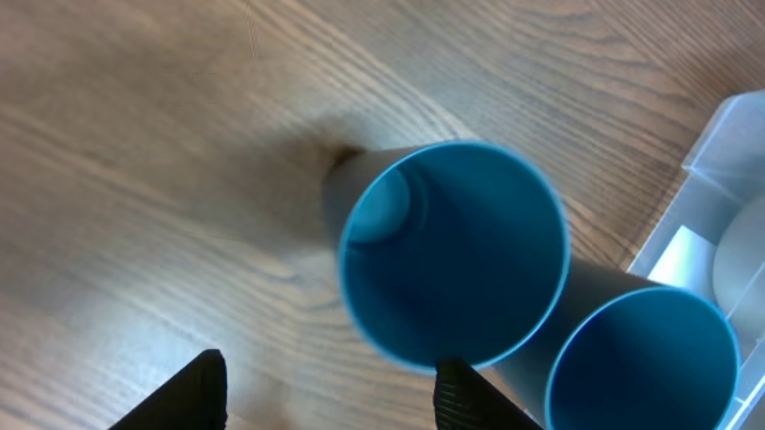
Should the hand be moved left or right to match up with the light-blue cup at [445, 214]? right
What forward distance along the gripper's pointing direction separates the fingertips from the light-blue cup at [445, 214], in centimetres? approximately 18.4 cm
